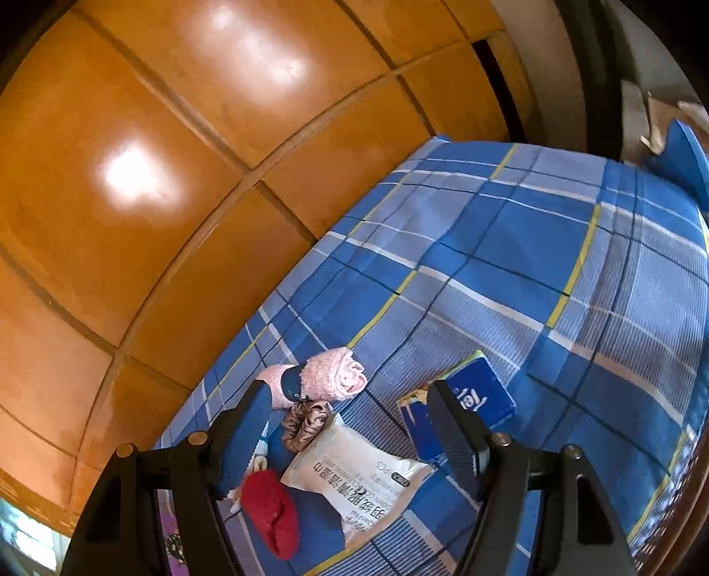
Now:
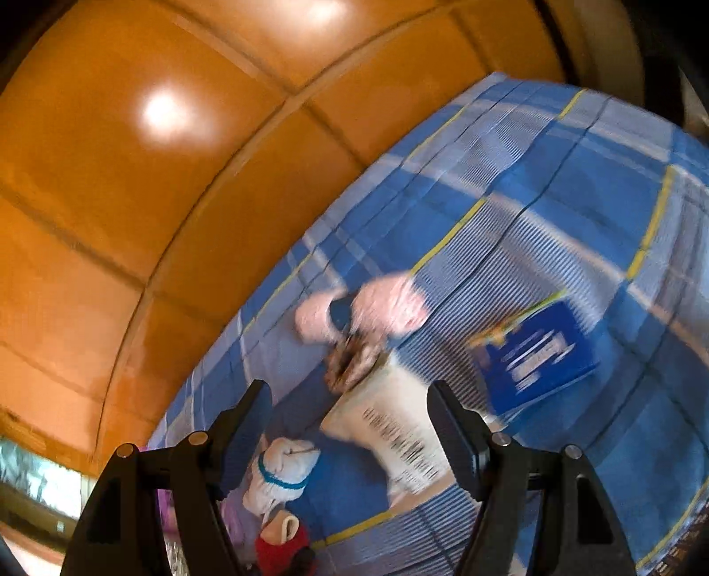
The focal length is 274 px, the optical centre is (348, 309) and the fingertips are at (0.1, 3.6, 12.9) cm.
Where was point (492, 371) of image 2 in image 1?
[418, 425]
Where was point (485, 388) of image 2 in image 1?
[413, 441]
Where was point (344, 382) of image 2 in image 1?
[299, 441]
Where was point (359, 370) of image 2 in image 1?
[311, 429]
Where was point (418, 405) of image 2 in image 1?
[360, 457]
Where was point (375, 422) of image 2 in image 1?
[325, 473]
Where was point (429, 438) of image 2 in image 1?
[370, 484]
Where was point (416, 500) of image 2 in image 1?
[367, 535]
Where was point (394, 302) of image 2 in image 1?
[336, 372]
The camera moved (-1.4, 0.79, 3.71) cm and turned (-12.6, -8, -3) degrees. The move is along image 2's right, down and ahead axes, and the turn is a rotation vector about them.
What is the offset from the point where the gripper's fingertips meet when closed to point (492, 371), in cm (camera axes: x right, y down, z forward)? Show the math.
Match in image 1: (418, 425)
Lens distortion: too large to triangulate
Depth ≈ 14.1 cm
Right of the camera ≈ 8.4 cm
Down from the camera ≈ 3.6 cm
Offset = (right, down, depth) − fingertips = (8.4, 3.6, 14.1) − (0.1, 3.6, 12.9) = (8.3, 0.0, 1.2) cm
Between the fingers? no
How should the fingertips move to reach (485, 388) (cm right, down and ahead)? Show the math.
Match in image 1: (413, 441)
Lens distortion: too large to triangulate
Depth ≈ 14.0 cm
Right of the camera ≈ 8.0 cm
Down from the camera ≈ 4.6 cm
Offset = (right, down, depth) − fingertips = (8.0, 4.6, 14.0) − (0.1, 3.6, 12.9) = (7.9, 1.0, 1.1) cm
Between the fingers? no
